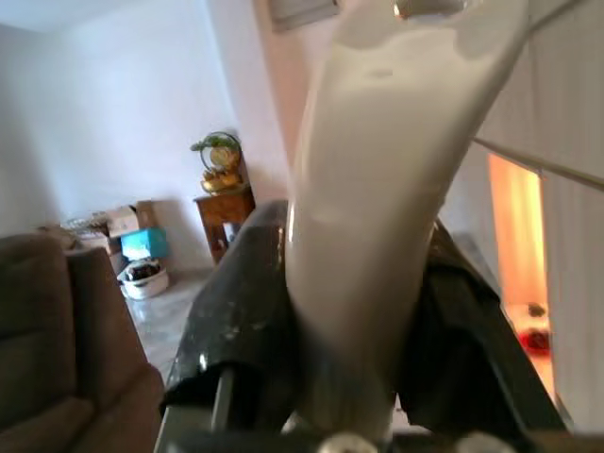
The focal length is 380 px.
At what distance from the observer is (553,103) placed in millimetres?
910

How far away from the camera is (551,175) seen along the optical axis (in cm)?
96.7

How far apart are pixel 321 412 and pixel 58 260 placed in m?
1.05

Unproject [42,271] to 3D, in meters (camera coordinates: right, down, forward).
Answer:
(-0.610, 0.117, 0.893)

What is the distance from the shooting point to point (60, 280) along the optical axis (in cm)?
92.3

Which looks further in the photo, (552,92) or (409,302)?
(552,92)

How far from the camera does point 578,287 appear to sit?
0.87 meters

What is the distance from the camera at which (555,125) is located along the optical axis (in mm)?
911

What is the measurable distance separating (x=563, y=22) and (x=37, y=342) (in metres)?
1.38

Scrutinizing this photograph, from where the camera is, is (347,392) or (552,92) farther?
(552,92)

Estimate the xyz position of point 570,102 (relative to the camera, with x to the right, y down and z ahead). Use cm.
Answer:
(58.5, -26.0, 83.8)

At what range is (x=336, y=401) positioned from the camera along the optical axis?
0.234 feet

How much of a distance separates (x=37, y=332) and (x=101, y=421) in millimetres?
263

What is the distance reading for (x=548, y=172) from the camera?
98.1 centimetres

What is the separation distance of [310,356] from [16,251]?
41.09 inches

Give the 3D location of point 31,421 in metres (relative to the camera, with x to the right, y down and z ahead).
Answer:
(-0.598, 0.440, 0.843)

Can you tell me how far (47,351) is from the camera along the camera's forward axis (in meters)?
0.88

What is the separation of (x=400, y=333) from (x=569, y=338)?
114.7 cm

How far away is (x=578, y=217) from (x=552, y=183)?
0.497ft

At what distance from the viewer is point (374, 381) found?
0.226ft
